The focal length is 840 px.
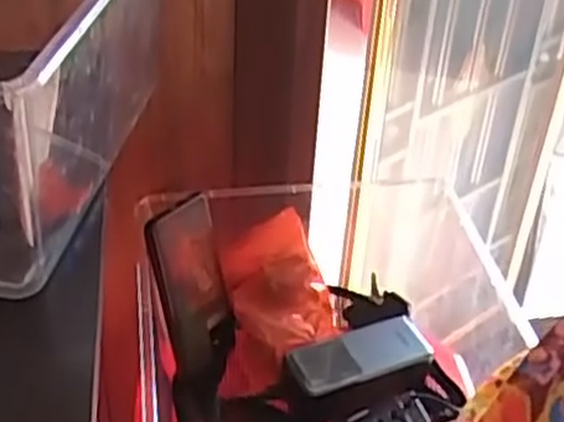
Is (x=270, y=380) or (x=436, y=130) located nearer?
(x=270, y=380)

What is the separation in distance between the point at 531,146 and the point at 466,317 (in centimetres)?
27.4

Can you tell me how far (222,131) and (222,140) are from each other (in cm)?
2.2

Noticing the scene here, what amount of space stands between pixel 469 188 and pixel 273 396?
0.451m

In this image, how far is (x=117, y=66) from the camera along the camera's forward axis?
1.695 feet

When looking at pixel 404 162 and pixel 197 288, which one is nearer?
pixel 197 288

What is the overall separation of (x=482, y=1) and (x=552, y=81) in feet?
0.820

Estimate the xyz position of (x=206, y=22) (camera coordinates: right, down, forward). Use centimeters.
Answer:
(-7.1, -17.7, 78.4)

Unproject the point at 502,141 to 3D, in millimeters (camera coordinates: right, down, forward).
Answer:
(279, -88, 1080)

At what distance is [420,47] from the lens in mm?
848

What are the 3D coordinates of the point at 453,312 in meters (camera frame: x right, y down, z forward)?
(0.246, 0.146, 1.230)

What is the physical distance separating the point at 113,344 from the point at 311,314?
312 millimetres

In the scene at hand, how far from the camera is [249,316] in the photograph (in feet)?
2.567

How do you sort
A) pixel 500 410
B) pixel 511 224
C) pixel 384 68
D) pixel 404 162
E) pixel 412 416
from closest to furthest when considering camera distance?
pixel 500 410, pixel 412 416, pixel 384 68, pixel 404 162, pixel 511 224

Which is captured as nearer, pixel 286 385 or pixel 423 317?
pixel 286 385

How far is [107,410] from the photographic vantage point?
1.045 metres

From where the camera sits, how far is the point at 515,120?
1.076 metres

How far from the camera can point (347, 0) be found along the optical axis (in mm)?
2375

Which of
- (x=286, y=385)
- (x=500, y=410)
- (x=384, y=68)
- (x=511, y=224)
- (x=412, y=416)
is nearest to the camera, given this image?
(x=500, y=410)

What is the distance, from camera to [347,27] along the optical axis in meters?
2.586

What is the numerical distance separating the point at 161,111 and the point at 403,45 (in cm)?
25.1

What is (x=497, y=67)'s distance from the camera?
0.986m

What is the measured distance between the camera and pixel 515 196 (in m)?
1.186
